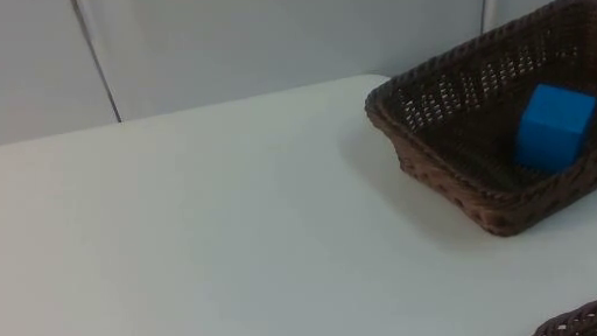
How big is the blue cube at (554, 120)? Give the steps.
True span ≈ 7.3 cm
Edge pixels: (538, 171), (566, 88)
Span in pixels = √((566 - 538)² + (171 - 88)²) = 88 px
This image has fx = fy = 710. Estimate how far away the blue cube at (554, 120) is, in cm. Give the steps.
Depth = focal length · true span / span in pixels = 710 · 7.3 / 88 = 58.9 cm
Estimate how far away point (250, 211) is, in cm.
64.6
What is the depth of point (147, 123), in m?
0.751
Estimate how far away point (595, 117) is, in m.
0.679
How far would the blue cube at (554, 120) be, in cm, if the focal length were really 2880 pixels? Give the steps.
Depth = focal length · true span / span in pixels = 2880 · 7.3 / 88 = 238.9 cm
